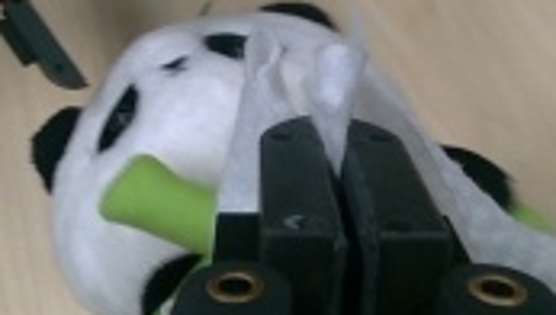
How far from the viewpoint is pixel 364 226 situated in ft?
0.267

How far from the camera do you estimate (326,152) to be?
98mm

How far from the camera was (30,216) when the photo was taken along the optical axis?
1.086ft

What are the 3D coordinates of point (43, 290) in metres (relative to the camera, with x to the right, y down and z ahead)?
(-0.105, 0.059, 0.312)

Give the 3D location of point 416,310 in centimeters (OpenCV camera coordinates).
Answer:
(1.5, 1.6, 7.7)

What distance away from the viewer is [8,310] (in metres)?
0.310

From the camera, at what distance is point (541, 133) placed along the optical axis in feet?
1.047

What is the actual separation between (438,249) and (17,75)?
13.46 inches

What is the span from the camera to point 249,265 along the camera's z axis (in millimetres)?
73

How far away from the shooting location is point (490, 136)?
32.1 cm

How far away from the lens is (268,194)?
84 mm

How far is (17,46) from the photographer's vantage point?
9.59 inches

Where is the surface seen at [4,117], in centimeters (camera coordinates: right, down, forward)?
(-14.3, -2.1, 36.1)

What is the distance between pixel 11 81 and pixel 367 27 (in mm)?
193
